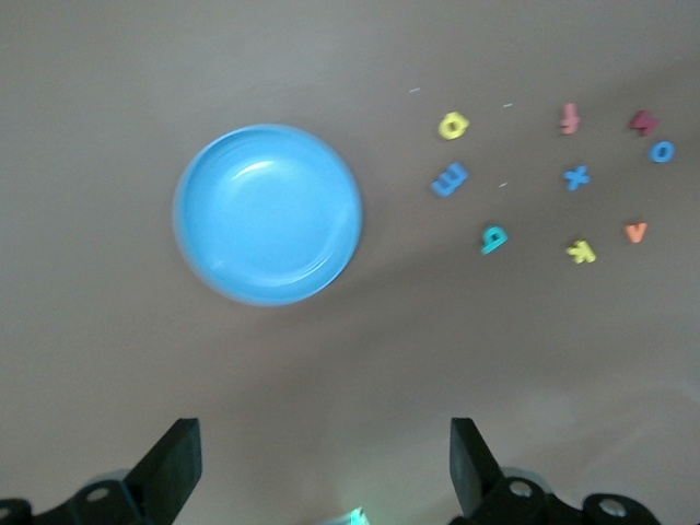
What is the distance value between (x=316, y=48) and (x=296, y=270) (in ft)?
0.80

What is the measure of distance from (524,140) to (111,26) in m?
0.46

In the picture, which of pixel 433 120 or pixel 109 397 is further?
pixel 109 397

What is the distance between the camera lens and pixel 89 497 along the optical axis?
0.333 feet

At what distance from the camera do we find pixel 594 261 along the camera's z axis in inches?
21.34

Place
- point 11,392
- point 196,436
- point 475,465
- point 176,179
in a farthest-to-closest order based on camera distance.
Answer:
point 11,392 → point 176,179 → point 196,436 → point 475,465

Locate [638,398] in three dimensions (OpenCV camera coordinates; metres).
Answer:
(0.411, 0.190, 0.607)

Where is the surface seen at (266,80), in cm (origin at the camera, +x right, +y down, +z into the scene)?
(-9.3, -19.9, 44.9)

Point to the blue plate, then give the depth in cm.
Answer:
[268,213], 48.1 cm

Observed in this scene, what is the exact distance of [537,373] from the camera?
0.58m

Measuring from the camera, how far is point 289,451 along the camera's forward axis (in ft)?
1.90

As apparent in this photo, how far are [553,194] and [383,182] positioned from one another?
21.1 centimetres

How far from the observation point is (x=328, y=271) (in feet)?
1.63

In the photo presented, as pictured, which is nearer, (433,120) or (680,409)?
(433,120)

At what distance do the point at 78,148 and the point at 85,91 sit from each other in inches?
2.35

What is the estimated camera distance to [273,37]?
0.44m

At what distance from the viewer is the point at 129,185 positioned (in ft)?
1.53

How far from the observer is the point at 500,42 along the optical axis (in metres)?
0.46
